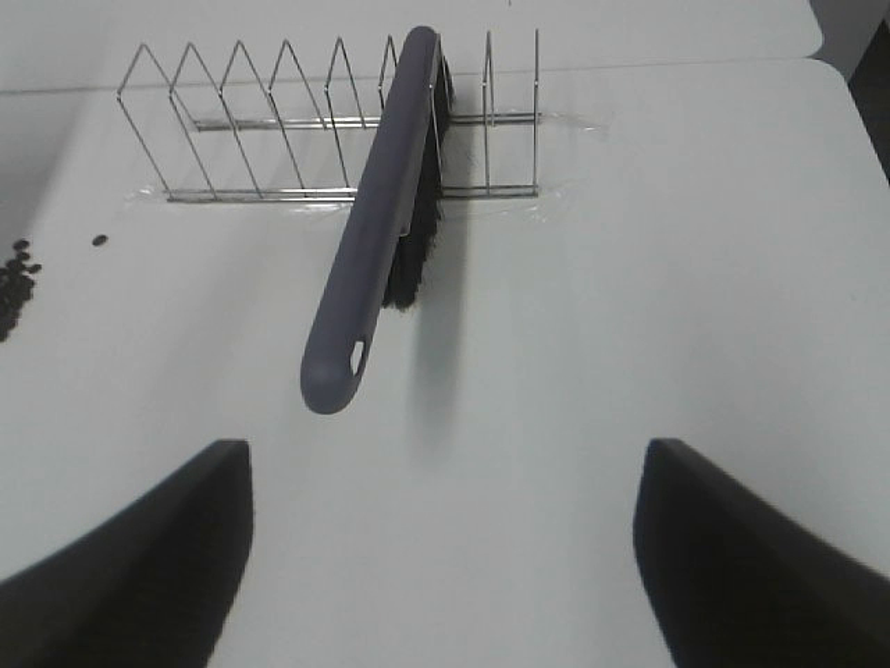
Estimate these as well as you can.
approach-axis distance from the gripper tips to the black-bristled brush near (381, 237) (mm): 257
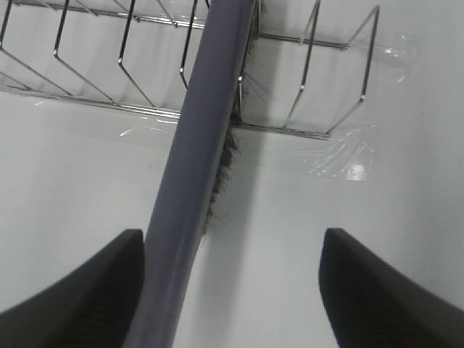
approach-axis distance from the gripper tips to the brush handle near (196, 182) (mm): 94
